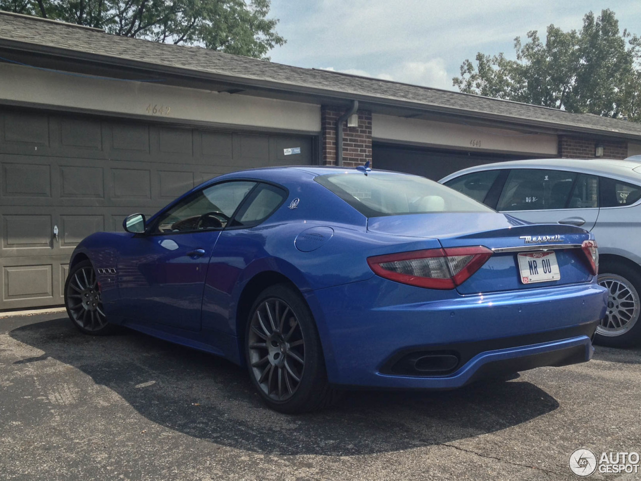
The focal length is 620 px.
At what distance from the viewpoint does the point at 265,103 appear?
9.35 meters

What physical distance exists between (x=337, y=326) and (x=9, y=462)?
5.55 feet

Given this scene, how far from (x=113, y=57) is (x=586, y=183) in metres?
5.49

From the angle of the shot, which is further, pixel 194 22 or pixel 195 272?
pixel 194 22

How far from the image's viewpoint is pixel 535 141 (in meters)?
13.6

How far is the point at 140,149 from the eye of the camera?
8.27 m

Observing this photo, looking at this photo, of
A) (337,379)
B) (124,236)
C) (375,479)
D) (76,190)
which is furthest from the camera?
(76,190)

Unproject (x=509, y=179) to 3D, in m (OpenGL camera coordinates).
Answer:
(1.92, 0.61, -6.25)

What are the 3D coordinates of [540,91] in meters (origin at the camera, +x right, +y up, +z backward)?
(15.38, 10.38, -43.09)

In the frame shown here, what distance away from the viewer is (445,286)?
120 inches

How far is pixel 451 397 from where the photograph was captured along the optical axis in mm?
3824

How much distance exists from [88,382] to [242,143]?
557 centimetres

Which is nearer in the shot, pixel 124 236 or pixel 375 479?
pixel 375 479

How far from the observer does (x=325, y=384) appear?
132 inches

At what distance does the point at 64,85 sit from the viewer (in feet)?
24.9

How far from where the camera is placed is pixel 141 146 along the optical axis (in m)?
8.28

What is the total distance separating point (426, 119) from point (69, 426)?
9.35 meters

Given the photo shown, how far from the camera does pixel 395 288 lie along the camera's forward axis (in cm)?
304

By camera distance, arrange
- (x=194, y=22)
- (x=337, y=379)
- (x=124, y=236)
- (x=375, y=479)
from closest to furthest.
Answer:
(x=375, y=479) < (x=337, y=379) < (x=124, y=236) < (x=194, y=22)

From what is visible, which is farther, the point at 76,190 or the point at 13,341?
the point at 76,190

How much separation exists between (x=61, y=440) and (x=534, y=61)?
44879mm

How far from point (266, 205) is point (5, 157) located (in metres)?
4.72

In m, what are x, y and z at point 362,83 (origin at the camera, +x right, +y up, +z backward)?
(0.82, 3.04, -11.91)
